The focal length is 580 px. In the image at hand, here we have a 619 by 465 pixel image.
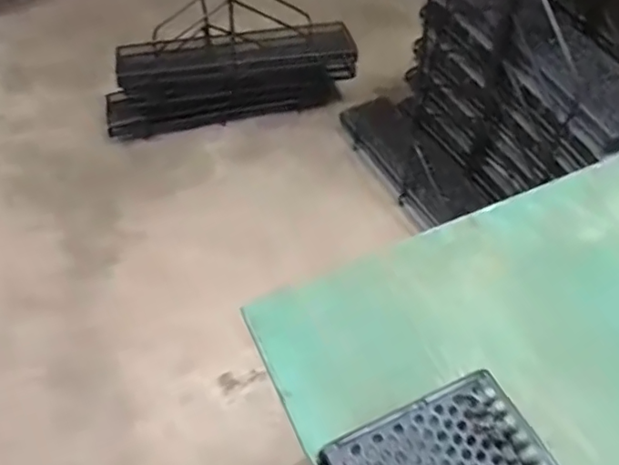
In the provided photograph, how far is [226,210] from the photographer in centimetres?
145.8

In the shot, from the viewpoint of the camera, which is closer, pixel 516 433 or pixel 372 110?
pixel 516 433

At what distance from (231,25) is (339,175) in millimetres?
512

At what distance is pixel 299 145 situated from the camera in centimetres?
154.0

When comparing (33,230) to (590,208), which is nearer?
(590,208)

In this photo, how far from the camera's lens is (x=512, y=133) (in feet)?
4.113

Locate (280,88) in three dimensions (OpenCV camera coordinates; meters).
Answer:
(-0.081, -0.403, 1.599)

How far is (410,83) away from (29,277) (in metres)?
1.098

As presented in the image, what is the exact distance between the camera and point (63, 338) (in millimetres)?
1267

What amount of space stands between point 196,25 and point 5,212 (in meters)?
0.692

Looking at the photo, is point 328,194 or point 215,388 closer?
point 215,388

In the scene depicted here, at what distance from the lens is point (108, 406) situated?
3.784 ft

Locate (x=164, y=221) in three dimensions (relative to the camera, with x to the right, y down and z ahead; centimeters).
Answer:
(-35.5, -2.8, 140.5)

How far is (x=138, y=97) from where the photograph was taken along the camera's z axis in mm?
1523

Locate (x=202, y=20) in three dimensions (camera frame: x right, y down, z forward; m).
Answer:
(-0.286, -0.566, 1.518)

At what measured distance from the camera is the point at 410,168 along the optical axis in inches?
59.02

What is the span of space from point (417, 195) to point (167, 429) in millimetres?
773

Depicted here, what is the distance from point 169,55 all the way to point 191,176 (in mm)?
357

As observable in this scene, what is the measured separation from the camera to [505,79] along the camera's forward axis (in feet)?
4.023

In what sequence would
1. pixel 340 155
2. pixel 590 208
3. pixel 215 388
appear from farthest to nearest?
pixel 340 155
pixel 215 388
pixel 590 208

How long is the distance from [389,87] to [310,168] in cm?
35.4

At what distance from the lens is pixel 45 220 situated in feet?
4.599

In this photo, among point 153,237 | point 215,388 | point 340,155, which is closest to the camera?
point 215,388
